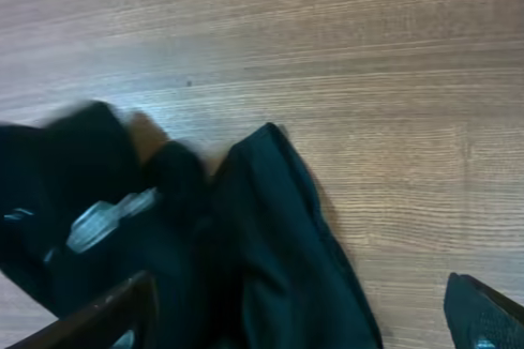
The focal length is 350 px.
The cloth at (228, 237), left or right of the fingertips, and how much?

left: 7.1cm

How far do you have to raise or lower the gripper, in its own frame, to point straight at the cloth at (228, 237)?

down: 11.3cm

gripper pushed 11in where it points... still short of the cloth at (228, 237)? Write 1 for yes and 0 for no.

0

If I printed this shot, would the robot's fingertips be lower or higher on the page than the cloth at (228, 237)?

lower

